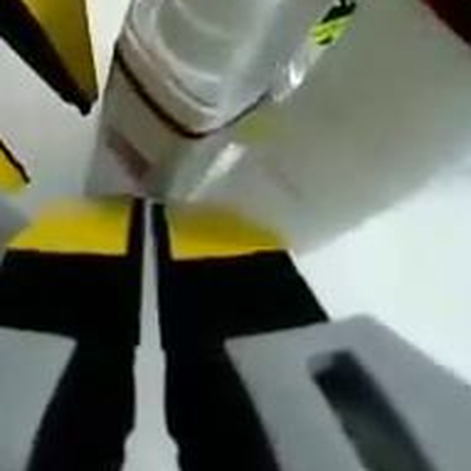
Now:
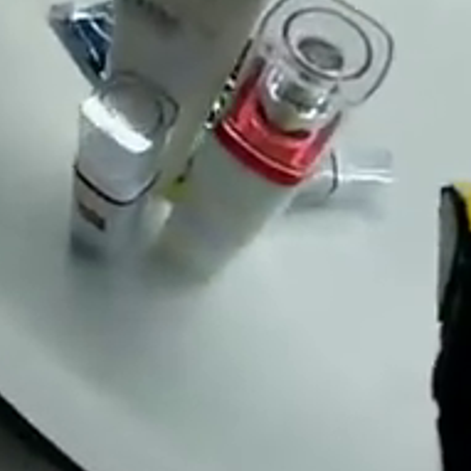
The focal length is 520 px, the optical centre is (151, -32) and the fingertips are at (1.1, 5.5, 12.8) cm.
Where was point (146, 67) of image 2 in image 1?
out of view
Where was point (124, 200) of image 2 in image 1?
[203, 129]
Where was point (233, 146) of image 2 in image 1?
out of view
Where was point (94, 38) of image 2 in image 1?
out of view
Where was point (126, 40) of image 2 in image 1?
out of view
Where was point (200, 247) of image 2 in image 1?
[289, 215]
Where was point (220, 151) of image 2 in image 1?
[407, 9]
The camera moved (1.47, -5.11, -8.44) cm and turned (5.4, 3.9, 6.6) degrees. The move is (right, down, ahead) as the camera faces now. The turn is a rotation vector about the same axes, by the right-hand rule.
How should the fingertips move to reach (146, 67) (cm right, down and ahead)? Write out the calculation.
Same point in image 1: out of view, so can't triangulate
Depth ≈ 18.2 cm
Right of the camera = (x - centre x) * depth / focal length = (146 - 151) * 18.2 / 520 = -0.2 cm
Down from the camera = (y - centre y) * depth / focal length = (67 - (-32)) * 18.2 / 520 = 3.5 cm
From the fingertips = (right, down, depth) - fingertips = (-0.2, 3.5, 18.2) - (1.1, 5.5, 12.8) = (-1.3, -2.0, 5.4) cm
Would the fingertips close on that exact spot? no
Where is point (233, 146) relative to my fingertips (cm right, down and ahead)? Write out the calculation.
Same point in image 1: out of view, so can't triangulate
Depth ≈ 15.9 cm
Right of the camera ≈ 2.6 cm
Down from the camera ≈ 5.7 cm
From the fingertips = (right, down, depth) - fingertips = (2.6, 5.7, 15.9) - (1.1, 5.5, 12.8) = (1.5, 0.2, 3.1) cm
Would the fingertips close on that exact spot? no
